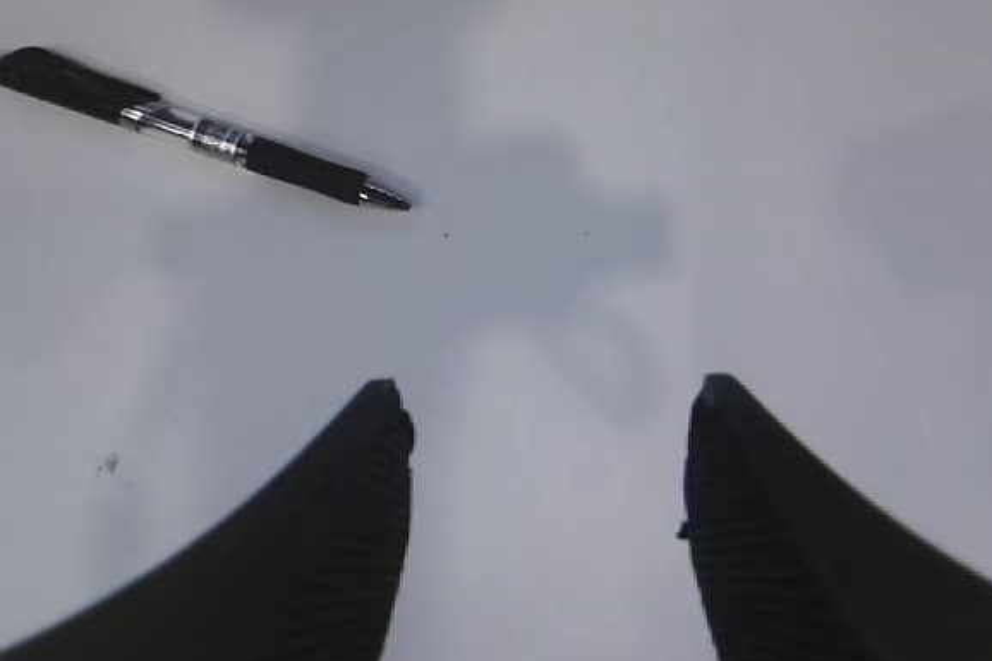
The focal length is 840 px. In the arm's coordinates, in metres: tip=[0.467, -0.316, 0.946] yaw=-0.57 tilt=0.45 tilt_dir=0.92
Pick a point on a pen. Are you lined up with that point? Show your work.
Pen: pixel (40, 72)
Where the gripper would land: (517, 313)
Error right in the picture ≈ -0.153 m
Error up in the picture ≈ 0.080 m
Picture right, in the arm's axes = (cos(yaw), sin(yaw)) = (cos(-0.57), sin(-0.57)) = (0.842, -0.540)
Picture up, in the arm's axes = (-sin(yaw), cos(yaw)) = (0.540, 0.842)
Move = error right · picture right + error up · picture up = -0.153 · (0.842, -0.540) + 0.080 · (0.540, 0.842) = (-0.086, 0.150) m
New position = tip + move = (0.467, -0.316) + (-0.086, 0.150) = (0.381, -0.166) m
Distance to move = √((-0.086)² + 0.150²) = 0.173 m
Lined up (within 0.02 m)? 0.173 ≥ 0.02, so no
